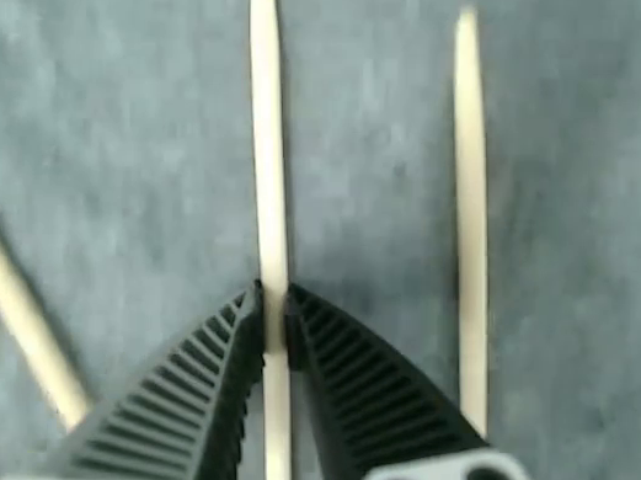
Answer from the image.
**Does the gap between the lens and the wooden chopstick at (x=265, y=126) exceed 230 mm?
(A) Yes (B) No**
(B)

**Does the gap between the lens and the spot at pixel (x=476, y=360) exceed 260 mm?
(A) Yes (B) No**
(B)

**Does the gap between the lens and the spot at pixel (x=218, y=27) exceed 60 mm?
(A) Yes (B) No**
(A)

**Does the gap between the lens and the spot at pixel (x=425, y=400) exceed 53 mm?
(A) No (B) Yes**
(B)

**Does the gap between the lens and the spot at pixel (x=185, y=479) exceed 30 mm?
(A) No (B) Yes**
(B)

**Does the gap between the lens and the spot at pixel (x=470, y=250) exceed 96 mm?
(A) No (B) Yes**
(B)

